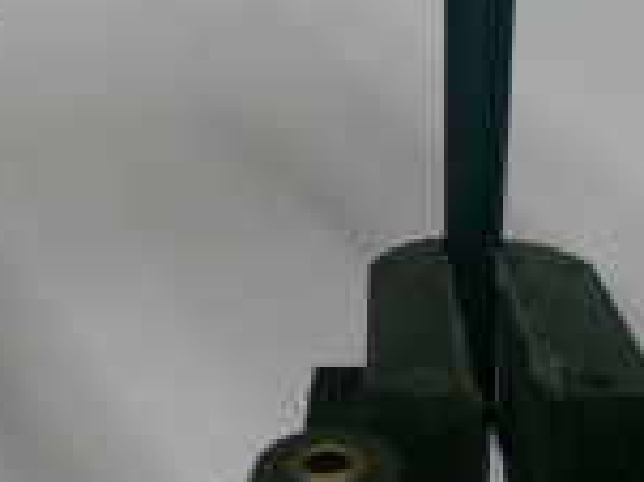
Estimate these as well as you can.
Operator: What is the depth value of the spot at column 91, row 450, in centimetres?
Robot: About 18.3cm.
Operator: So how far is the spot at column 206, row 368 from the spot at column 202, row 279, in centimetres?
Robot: About 2.6cm.
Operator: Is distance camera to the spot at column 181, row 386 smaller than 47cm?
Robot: Yes.
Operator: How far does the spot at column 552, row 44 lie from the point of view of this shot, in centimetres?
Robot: About 28.8cm.
